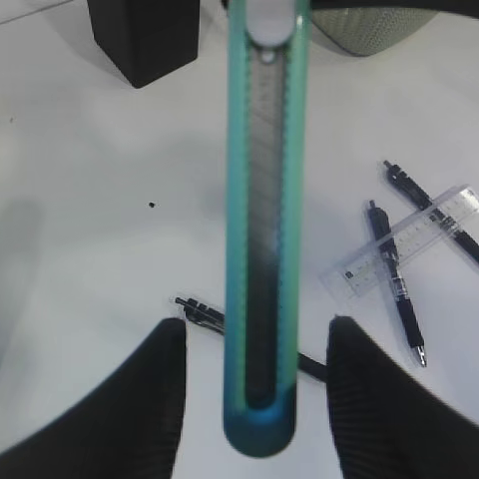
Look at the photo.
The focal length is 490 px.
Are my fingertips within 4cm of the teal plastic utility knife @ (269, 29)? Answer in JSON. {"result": false}
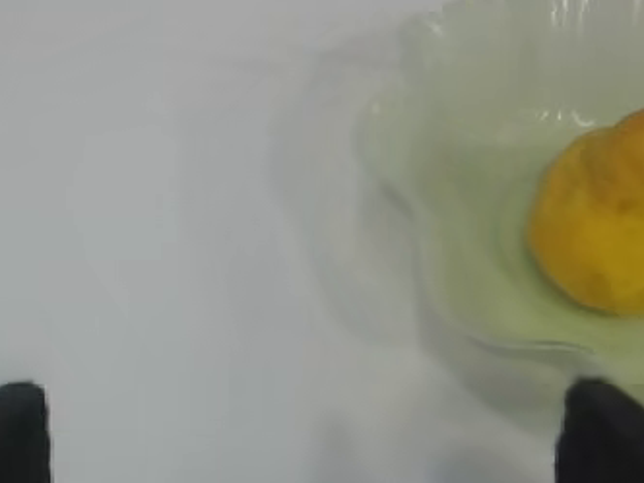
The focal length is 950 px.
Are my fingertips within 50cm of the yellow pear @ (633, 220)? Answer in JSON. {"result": true}
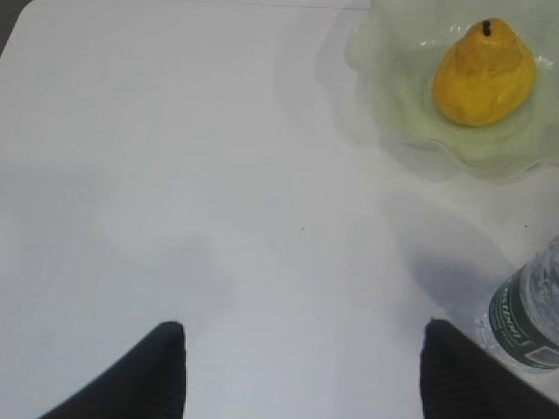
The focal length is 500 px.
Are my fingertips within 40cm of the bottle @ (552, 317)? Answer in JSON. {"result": true}
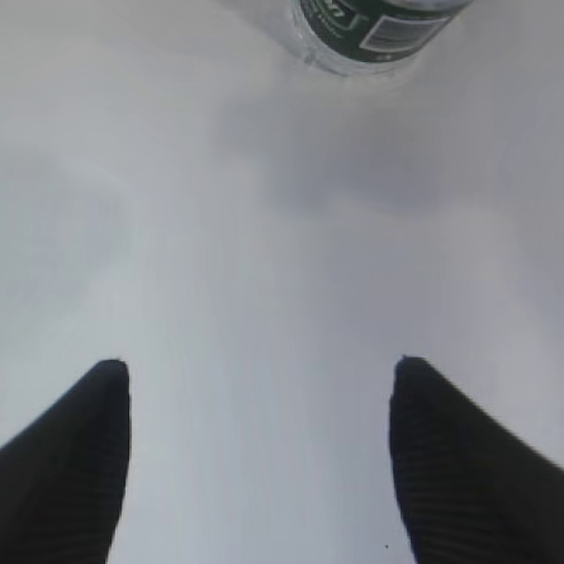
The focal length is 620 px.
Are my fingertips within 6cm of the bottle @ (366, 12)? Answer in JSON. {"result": false}
